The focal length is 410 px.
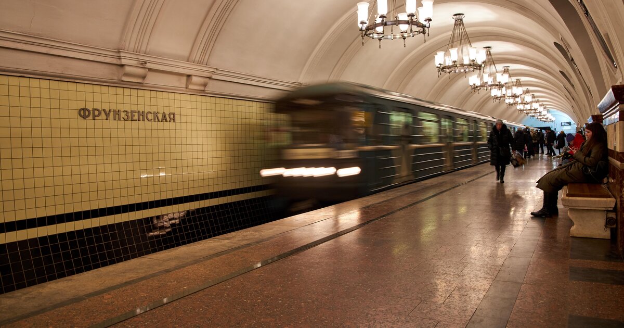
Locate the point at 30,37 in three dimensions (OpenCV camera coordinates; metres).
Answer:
(-3.35, -1.51, 4.88)

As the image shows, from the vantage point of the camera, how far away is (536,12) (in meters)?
9.66

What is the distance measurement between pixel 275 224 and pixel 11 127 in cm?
331

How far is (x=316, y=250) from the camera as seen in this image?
4.07 m

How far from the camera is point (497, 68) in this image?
21.2 metres

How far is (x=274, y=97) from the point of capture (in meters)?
8.99

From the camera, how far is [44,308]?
2.80m

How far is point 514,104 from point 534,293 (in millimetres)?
21859

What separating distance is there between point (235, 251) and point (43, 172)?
2886 mm

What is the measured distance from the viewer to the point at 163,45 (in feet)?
21.4

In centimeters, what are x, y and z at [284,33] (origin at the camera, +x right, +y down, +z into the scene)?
(-58, -274, 859)

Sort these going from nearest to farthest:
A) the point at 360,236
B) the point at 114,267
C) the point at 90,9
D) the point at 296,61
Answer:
the point at 114,267
the point at 360,236
the point at 90,9
the point at 296,61

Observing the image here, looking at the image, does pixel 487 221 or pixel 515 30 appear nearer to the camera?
pixel 487 221

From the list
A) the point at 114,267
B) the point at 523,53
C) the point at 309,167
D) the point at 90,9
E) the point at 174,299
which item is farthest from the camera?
the point at 523,53

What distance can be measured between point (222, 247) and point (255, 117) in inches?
182

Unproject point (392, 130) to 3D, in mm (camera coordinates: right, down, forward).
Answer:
(1614, -670, 8180)

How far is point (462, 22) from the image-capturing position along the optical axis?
495 inches

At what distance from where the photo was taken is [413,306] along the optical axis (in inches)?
105

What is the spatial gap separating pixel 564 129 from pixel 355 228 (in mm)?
57957

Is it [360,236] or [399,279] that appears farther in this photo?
[360,236]

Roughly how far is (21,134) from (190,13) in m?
3.13

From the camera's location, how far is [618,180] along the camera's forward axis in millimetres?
3719

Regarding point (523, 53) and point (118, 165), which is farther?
point (523, 53)
